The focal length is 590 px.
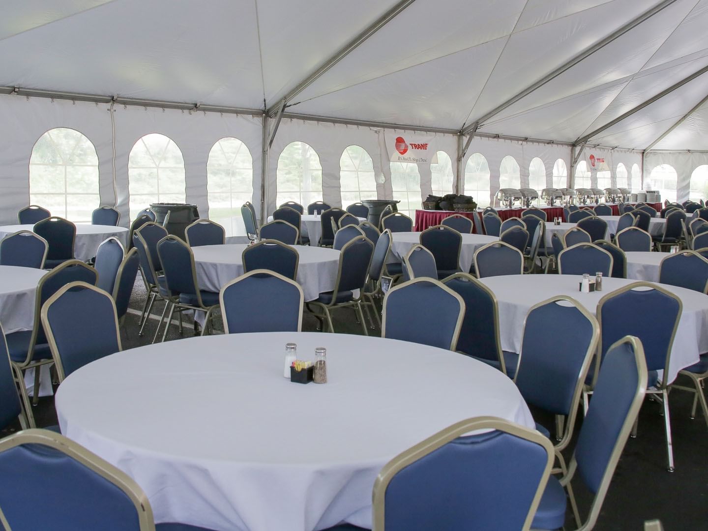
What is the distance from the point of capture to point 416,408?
6.23 feet

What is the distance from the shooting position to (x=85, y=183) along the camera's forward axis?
974 centimetres

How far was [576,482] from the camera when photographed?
3035mm

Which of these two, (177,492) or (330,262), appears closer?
(177,492)

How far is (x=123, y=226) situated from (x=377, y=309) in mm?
5485

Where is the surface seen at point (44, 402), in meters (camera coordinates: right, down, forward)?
(-2.07, 0.92, 3.94)

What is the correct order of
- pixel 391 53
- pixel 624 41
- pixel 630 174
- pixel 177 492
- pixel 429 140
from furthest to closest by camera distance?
pixel 630 174
pixel 429 140
pixel 624 41
pixel 391 53
pixel 177 492

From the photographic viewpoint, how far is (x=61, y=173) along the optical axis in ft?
30.9

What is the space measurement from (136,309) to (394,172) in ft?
28.7

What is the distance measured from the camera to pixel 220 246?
6.21 meters

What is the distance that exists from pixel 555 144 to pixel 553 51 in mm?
8721

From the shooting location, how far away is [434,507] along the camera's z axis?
4.32ft

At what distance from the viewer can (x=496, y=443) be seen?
131cm

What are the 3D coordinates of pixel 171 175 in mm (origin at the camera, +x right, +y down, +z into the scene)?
(-3314, -1641, 10703)

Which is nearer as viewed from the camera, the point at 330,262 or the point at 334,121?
the point at 330,262

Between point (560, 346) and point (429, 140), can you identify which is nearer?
point (560, 346)

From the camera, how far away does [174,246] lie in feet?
15.9

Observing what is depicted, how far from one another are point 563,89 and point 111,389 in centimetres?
1384

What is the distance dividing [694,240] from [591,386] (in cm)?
415

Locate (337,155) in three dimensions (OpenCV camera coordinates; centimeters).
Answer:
(-38, -244, 1305)

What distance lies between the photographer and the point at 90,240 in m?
7.34

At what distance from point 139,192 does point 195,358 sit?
867cm

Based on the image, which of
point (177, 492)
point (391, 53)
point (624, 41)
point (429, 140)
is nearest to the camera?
point (177, 492)
